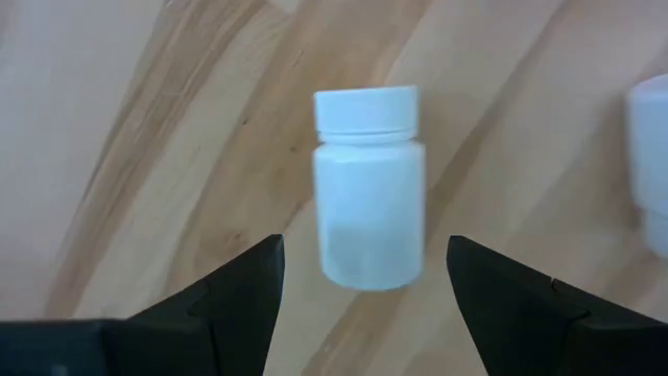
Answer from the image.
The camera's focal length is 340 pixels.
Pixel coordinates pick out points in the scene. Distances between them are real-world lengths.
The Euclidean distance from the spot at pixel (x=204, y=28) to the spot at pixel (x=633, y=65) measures 0.175 m.
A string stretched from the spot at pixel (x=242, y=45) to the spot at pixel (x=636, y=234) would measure 0.200 m.
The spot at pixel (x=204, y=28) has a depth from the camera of 0.129 m.
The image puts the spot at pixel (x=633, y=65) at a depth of 0.139 m.
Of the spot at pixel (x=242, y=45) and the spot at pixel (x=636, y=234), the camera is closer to the spot at pixel (x=242, y=45).
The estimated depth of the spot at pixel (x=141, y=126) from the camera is 0.139 m.
